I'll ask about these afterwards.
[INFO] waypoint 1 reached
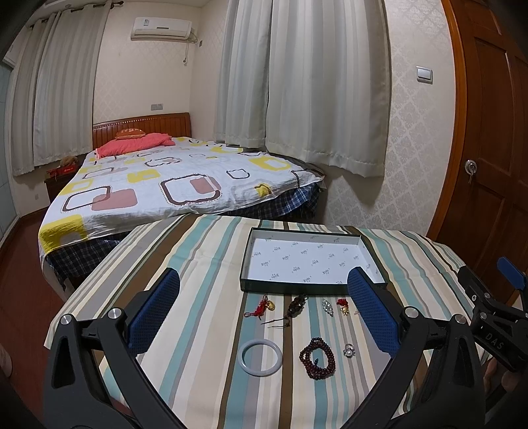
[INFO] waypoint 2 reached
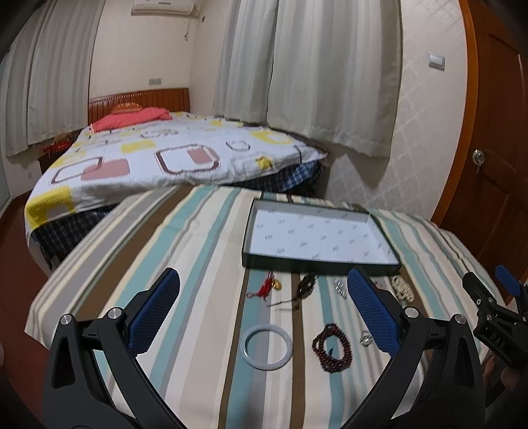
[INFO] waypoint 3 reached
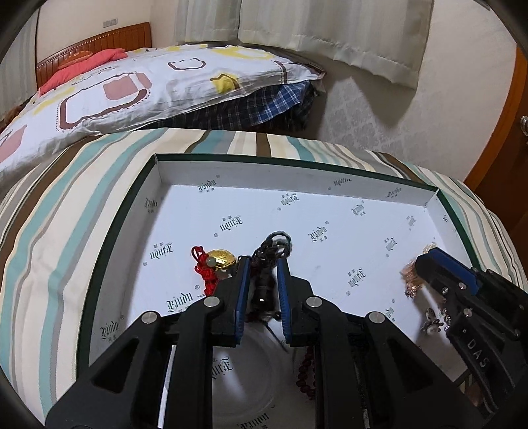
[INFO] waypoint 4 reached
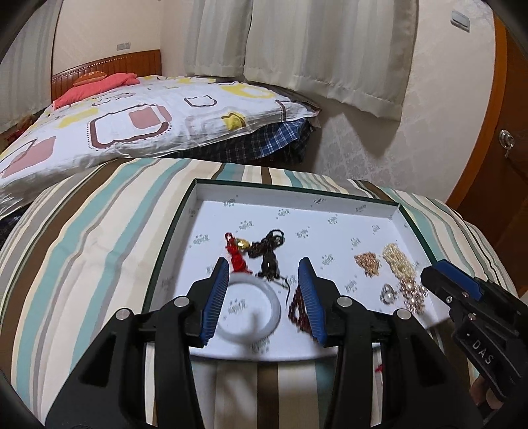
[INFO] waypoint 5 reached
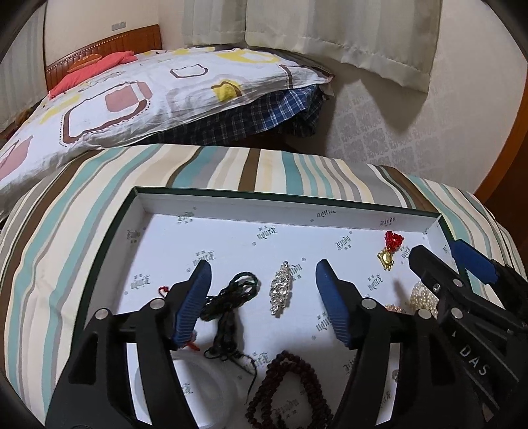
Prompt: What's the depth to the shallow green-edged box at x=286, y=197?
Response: 0.168 m

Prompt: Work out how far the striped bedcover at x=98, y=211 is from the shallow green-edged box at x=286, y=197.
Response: 0.211 m

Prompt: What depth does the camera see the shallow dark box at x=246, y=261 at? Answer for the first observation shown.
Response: 0.467 m

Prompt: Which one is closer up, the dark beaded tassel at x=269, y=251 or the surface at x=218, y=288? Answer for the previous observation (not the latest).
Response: the surface at x=218, y=288

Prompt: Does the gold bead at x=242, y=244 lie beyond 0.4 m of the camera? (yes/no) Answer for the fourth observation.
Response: no

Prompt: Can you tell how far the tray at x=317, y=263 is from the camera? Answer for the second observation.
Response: 0.342 m

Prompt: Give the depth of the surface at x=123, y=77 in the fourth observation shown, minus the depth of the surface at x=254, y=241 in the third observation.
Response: 1.082 m

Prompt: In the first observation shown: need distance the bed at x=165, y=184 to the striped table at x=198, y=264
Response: 0.515 m

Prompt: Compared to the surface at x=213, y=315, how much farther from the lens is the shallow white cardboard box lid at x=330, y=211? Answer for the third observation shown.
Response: 0.116 m

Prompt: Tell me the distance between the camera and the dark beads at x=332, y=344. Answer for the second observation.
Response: 0.237 m

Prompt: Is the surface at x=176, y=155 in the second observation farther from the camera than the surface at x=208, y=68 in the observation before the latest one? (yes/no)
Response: no

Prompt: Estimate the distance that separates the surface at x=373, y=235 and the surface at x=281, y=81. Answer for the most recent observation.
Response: 0.581 m

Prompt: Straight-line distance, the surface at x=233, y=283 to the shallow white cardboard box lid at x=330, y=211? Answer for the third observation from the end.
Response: 0.127 m

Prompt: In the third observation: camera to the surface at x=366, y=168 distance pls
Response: 0.233 m

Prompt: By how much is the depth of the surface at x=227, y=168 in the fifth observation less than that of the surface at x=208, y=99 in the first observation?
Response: 1.880 m

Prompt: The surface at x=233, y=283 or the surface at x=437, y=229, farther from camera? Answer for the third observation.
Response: the surface at x=437, y=229

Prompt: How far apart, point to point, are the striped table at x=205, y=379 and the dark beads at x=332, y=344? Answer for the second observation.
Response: 0.180 m

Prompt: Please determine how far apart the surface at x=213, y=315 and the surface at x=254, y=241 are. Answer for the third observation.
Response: 0.088 m

